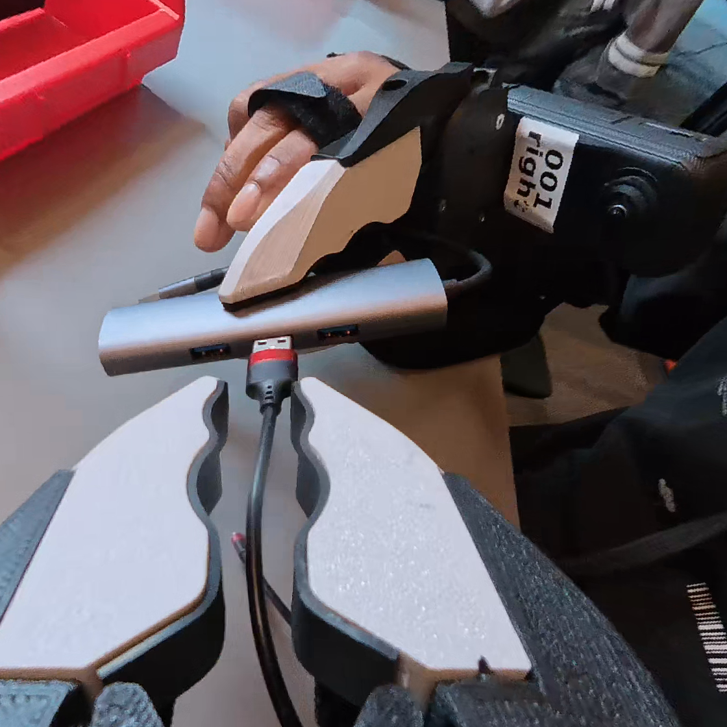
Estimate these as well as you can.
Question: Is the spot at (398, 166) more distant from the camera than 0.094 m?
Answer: Yes

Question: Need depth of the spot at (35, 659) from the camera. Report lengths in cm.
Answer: 5.3 cm

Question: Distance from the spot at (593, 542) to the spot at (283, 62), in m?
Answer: 0.460 m

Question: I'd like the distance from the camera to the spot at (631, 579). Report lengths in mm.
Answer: 294 mm

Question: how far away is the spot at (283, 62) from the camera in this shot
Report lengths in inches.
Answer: 19.7 in

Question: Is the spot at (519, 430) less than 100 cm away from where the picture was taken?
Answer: Yes

